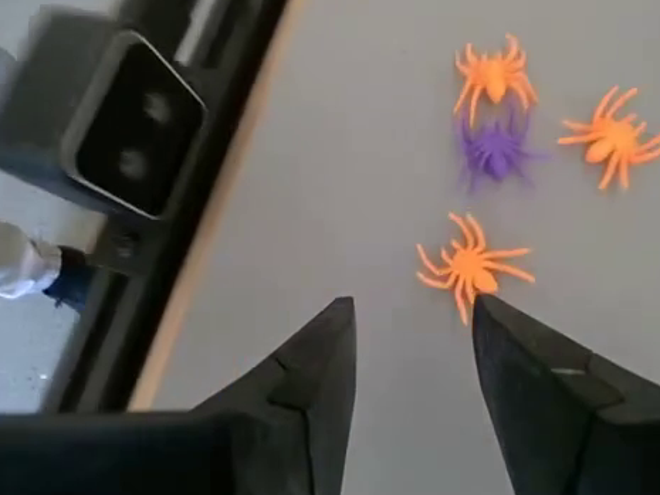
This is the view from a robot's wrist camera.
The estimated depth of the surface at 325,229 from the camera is 15.6 centimetres.
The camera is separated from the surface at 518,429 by 7.8 centimetres.
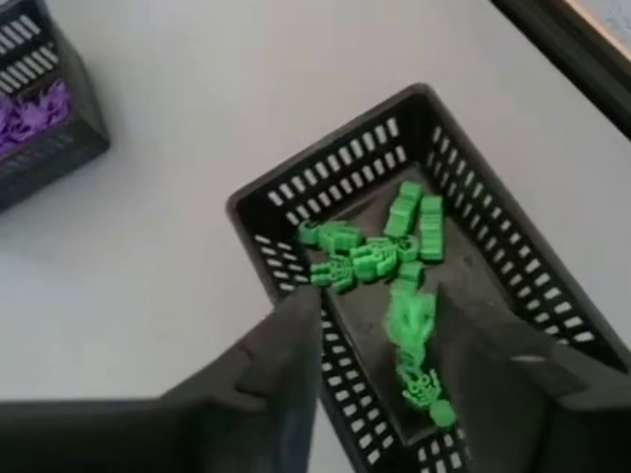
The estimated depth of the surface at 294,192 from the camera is 23.4 centimetres.
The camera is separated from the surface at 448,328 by 9.2 centimetres.
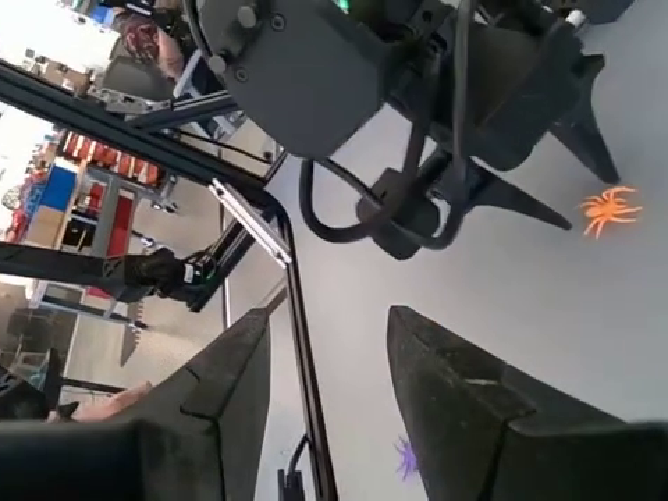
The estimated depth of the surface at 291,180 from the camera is 62.2 centimetres.
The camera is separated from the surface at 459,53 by 21.8 centimetres.
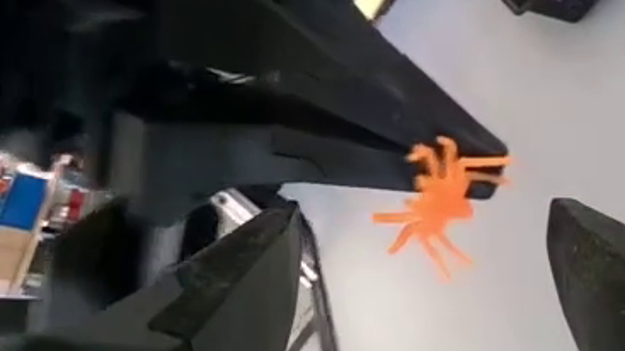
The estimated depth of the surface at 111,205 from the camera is 16.3 centimetres.
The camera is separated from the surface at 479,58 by 43.8 centimetres.
